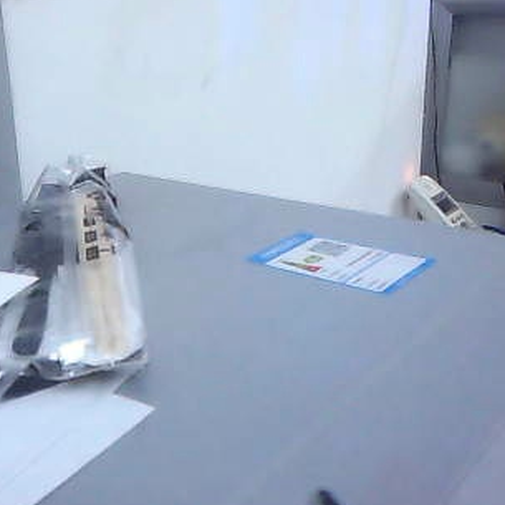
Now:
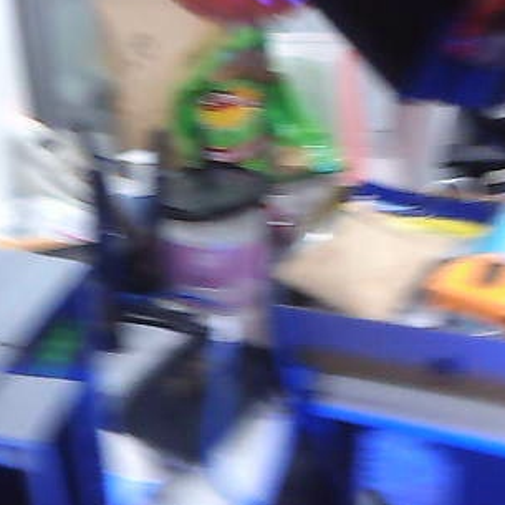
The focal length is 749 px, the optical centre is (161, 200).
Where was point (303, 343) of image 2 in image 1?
out of view
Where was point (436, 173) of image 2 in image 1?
out of view
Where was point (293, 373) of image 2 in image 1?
out of view
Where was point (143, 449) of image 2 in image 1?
out of view
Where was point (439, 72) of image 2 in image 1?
moved
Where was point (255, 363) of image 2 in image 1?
out of view
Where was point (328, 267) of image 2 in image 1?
out of view
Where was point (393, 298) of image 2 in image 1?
out of view
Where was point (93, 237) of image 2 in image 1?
out of view
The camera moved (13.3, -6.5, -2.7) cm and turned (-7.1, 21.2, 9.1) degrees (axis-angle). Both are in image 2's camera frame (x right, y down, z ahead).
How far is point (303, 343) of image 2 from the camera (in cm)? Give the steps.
In image 1: out of view, so can't triangulate
Depth by eye: about 68.2 cm
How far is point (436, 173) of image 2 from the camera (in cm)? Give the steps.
In image 1: out of view, so can't triangulate
Depth by eye: about 100.7 cm
